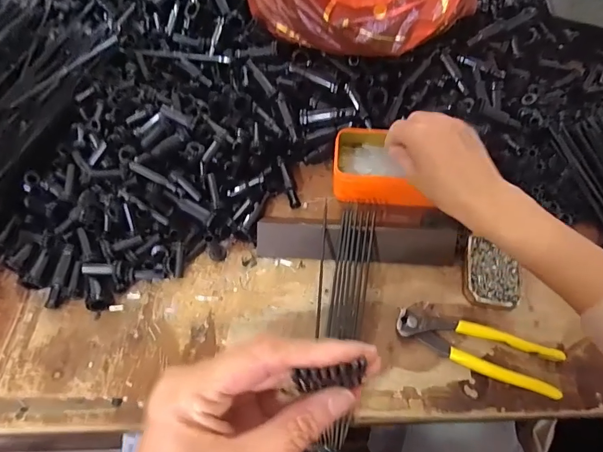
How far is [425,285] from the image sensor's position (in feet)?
1.441

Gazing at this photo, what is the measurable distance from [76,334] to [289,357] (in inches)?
12.89

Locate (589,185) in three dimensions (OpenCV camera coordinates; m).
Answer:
(0.341, -0.048, 0.458)

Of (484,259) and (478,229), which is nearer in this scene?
(478,229)

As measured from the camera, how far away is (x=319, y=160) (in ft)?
1.706

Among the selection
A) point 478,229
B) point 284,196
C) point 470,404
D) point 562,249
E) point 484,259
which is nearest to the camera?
point 562,249

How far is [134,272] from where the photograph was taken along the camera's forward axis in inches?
17.87

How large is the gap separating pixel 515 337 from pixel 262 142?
1.144 feet

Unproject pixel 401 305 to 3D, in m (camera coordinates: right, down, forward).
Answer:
(0.107, 0.085, 0.428)

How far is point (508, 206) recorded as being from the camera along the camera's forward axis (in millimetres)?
328

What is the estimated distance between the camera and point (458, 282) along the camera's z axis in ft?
1.424

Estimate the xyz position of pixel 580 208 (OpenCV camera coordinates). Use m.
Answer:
(0.329, -0.020, 0.455)

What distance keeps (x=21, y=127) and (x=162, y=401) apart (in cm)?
40.3

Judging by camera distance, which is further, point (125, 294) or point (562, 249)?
point (125, 294)

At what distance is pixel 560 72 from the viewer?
557 mm

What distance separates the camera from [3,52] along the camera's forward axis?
1.632ft

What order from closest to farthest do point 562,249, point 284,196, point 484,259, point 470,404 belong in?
point 562,249 < point 470,404 < point 484,259 < point 284,196

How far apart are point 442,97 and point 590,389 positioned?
14.41 inches

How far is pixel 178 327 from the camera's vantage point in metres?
0.432

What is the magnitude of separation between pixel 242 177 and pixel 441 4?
282 millimetres

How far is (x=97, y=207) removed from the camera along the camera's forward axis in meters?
0.459

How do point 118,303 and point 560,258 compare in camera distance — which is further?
point 118,303

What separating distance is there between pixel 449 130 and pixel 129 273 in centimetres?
34.6
